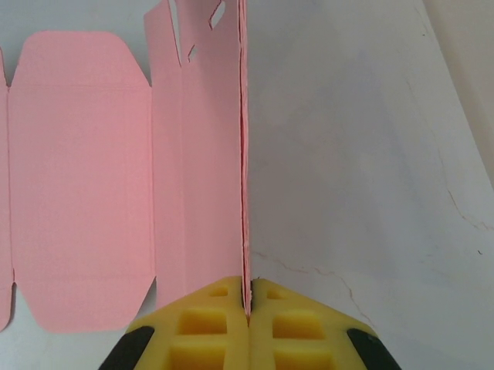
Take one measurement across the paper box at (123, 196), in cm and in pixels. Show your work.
Physical size ≈ 21.5 cm
Endpoints: (123, 42), (123, 325)
Apparent size = 325 − 42 = 283 px
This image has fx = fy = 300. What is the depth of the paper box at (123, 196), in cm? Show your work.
Distance = focal length × physical size ÷ apparent size = 300 × 21.5 ÷ 283 = 22.8 cm
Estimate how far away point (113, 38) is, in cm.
22.9
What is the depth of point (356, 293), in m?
0.292
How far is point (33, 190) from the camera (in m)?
0.218
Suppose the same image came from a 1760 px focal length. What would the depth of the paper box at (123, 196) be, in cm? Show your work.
Distance = focal length × physical size ÷ apparent size = 1760 × 21.5 ÷ 283 = 133.7 cm
